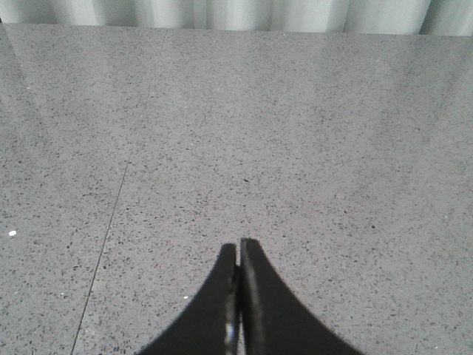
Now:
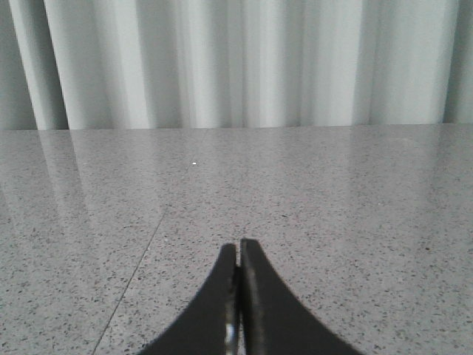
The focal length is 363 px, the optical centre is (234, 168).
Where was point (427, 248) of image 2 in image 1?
[373, 225]
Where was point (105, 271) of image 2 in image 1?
[70, 257]
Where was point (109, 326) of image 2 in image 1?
[81, 327]
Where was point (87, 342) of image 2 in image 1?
[63, 347]
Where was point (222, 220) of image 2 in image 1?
[184, 185]
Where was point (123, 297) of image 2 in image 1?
[91, 292]
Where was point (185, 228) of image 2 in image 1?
[147, 198]
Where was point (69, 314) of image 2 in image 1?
[42, 314]
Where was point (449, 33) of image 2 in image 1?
out of view
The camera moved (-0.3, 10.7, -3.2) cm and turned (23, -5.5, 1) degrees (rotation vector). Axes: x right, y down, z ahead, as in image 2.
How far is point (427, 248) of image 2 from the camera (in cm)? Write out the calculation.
Match in image 1: (373, 225)
Lens distortion: small
Corrected for the turn = (373, 225) rotated by (-23, 5.5, -1) degrees = (445, 398)
Shift in y = 398 - 248 = 150 px
Pixels from centre = 398 - 168 = 230 px
Depth = (focal length * move down - pixels from centre * move ahead) / shift = (363 * 10.7 - 230 * (-3.2)) / 150 = (3884.1 - (-736)) / 150 = 4620.1 / 150 = 30.8 cm
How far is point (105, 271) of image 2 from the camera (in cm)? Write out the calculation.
Match in image 1: (70, 257)
Lens distortion: small
Corrected for the turn = (70, 257) rotated by (-23, 5.5, -1) degrees = (85, 434)
Shift in y = 434 - 271 = 163 px
Pixels from centre = 434 - 168 = 266 px
Depth = (focal length * move down - pixels from centre * move ahead) / shift = (363 * 10.7 - 266 * (-3.2)) / 163 = (3884.1 - (-851.2)) / 163 = 4735.3 / 163 = 29.1 cm
